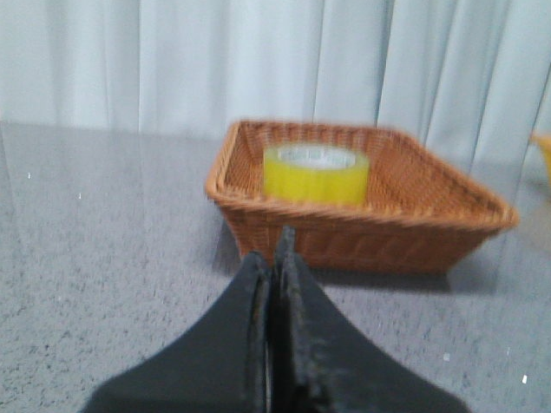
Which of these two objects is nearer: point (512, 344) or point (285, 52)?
point (512, 344)

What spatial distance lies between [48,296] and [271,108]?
54.7 centimetres

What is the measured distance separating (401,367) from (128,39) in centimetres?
76.1

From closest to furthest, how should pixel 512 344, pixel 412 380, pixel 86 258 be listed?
pixel 412 380 → pixel 512 344 → pixel 86 258

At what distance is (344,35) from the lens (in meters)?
0.709

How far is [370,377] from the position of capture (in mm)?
64

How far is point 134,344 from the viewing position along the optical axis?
0.255 m

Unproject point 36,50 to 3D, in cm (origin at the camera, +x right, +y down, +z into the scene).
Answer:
(-40.6, -26.5, 72.0)

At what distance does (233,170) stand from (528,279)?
0.283 meters

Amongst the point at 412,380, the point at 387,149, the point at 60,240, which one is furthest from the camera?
the point at 387,149

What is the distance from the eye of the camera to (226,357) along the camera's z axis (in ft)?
0.225

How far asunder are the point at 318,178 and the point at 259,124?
231 mm

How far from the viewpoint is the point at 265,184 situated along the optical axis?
431 mm

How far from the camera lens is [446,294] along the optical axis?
13.20 inches

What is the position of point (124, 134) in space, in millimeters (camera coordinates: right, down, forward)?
(-269, -130, 758)

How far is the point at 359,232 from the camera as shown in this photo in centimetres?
31.2

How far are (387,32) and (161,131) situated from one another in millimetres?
433

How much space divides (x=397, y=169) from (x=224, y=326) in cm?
48.7

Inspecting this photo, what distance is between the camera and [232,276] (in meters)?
0.332

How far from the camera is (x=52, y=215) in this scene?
1.355 feet

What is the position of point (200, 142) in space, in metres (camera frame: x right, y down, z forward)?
(-0.132, -0.113, 0.751)

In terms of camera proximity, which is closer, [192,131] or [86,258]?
[86,258]

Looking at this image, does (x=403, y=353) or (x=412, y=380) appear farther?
(x=403, y=353)
